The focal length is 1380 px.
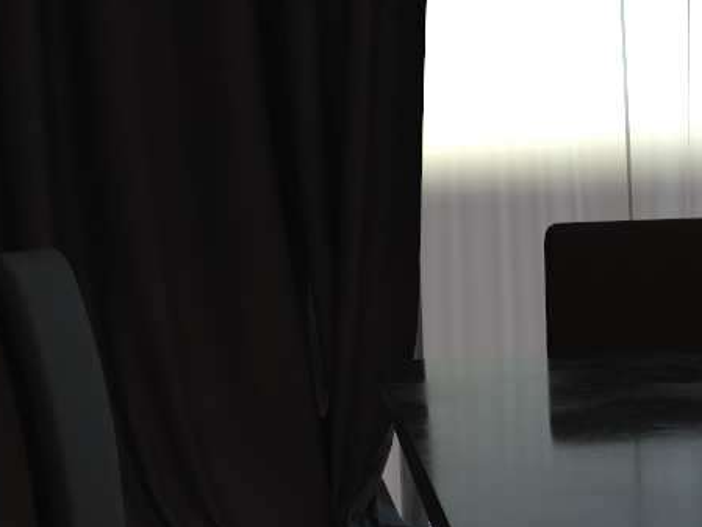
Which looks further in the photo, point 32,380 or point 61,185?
point 61,185

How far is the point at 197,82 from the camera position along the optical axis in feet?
12.5

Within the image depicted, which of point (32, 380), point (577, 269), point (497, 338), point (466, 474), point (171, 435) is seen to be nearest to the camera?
point (466, 474)

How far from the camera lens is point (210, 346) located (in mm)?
3877

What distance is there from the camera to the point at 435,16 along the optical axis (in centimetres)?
405

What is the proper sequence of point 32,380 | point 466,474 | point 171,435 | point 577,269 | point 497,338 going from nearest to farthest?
point 466,474
point 32,380
point 577,269
point 171,435
point 497,338

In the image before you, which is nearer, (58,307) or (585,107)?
(58,307)

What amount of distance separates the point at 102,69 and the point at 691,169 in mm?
1789

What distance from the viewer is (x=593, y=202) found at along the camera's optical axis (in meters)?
4.15

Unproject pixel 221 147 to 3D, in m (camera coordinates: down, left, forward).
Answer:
(-0.32, 0.35, 3.81)

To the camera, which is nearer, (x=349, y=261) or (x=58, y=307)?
(x=58, y=307)

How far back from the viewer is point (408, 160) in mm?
3916

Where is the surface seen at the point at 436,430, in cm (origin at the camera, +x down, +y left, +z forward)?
(18, -9, 149)

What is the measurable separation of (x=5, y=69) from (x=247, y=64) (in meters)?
0.62

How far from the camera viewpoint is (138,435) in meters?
3.78

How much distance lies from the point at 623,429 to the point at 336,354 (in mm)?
2464

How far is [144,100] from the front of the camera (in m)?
3.79

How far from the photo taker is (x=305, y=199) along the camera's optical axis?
3869 mm

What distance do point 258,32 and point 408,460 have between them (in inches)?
100

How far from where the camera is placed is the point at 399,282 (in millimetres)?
3938

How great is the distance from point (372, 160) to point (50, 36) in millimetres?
922

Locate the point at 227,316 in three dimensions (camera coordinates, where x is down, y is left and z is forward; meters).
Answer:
(0.14, 0.33, 3.86)

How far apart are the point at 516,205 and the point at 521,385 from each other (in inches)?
92.6
